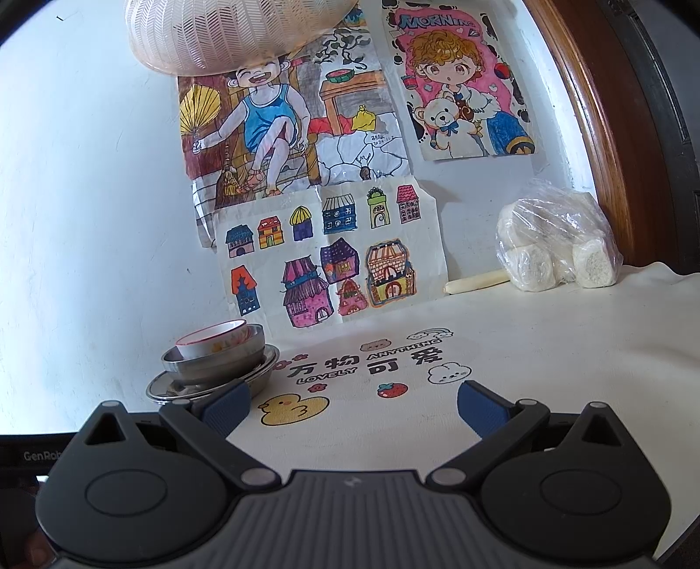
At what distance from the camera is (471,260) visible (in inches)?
21.76

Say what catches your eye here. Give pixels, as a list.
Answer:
- woven basket (228, 31)

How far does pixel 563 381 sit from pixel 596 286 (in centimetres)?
27.7

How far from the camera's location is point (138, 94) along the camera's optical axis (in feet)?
1.427

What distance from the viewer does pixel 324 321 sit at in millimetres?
545

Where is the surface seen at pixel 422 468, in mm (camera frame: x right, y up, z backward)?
(40, -96, -171)

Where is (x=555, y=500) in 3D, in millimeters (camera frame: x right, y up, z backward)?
(37, -36, -42)

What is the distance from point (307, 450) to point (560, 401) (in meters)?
0.185

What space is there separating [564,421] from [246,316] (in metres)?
0.519

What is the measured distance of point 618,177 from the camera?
415mm

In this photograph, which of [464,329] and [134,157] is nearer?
[464,329]

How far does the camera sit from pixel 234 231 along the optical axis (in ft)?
1.658

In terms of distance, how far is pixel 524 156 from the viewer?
52.8 centimetres

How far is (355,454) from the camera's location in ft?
0.654

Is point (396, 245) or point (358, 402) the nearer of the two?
point (358, 402)

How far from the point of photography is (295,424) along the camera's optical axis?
256 millimetres

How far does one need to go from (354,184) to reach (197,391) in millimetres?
391

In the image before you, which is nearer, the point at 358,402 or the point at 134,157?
the point at 358,402
